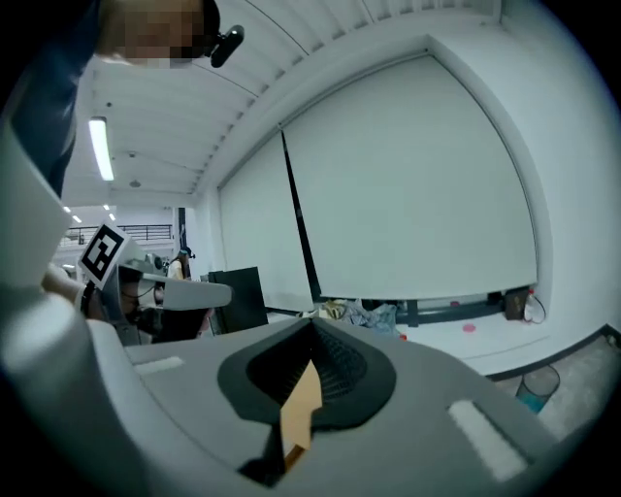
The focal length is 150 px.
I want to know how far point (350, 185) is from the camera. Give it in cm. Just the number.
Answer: 108.4
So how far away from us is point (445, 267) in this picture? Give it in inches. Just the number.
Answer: 28.8
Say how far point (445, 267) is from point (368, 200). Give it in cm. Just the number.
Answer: 70.3
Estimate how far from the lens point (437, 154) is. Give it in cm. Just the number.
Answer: 68.6
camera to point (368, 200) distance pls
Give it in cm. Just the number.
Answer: 101.6
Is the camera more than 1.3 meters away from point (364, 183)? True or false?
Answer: False.
